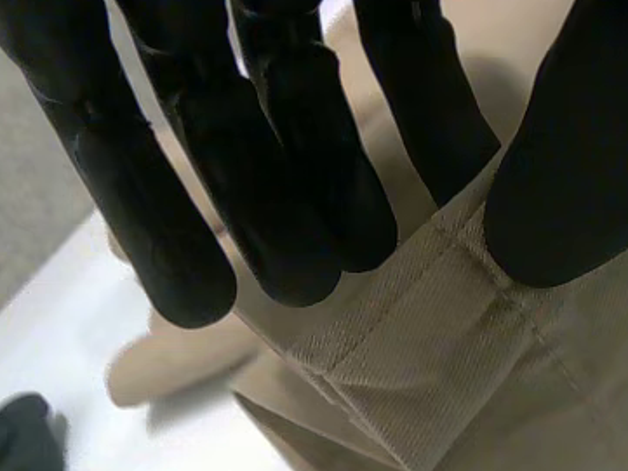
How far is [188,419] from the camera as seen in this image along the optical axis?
29.3 cm

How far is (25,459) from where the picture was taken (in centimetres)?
33.1

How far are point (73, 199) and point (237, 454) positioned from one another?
53.7 cm

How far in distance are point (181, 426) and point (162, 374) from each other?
24 millimetres

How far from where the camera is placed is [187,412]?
0.30 meters

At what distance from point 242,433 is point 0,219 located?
1.747 ft

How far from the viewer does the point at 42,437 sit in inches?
13.64

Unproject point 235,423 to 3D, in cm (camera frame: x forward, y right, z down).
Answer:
(26.7, -3.1, 7.4)

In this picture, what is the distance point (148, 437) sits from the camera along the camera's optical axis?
12.07 inches

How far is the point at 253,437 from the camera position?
252mm

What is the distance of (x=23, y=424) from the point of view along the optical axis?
0.35 metres

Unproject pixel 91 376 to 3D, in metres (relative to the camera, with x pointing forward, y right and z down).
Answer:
(0.407, -0.131, 0.084)

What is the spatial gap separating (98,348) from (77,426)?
0.230ft

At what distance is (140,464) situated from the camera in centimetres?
29.4

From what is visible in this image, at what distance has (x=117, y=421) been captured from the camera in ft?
1.11

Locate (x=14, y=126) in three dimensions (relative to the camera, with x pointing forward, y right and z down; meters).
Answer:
(0.696, -0.287, -0.103)
